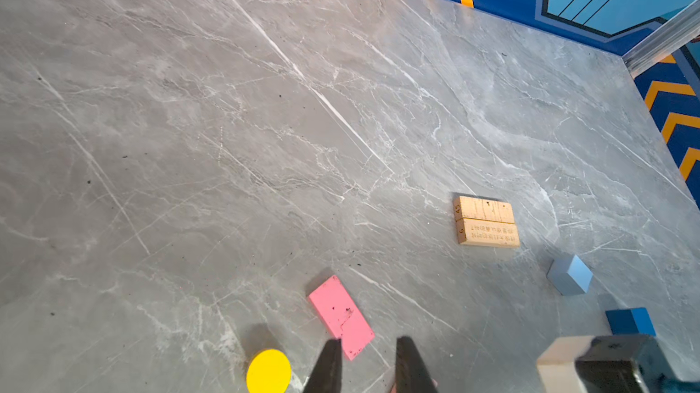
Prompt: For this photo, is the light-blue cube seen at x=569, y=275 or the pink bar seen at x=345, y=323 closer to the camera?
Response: Going with the pink bar.

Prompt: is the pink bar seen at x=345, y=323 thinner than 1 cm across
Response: no

